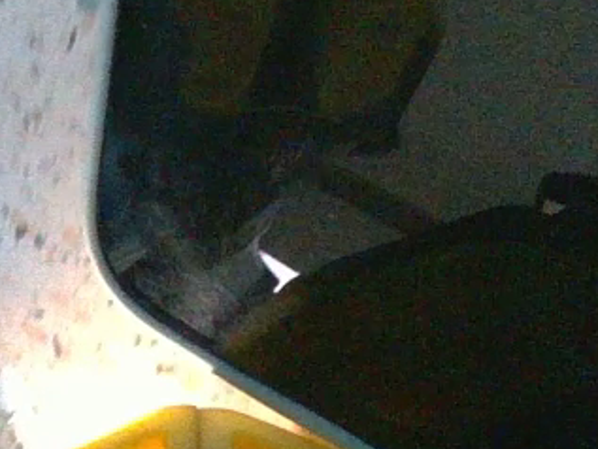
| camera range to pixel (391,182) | 3 inches |
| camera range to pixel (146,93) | 4 inches |
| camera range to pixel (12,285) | 5 inches |
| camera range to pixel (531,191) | 3 inches |
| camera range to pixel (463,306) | 3 inches |
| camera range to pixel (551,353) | 3 inches |
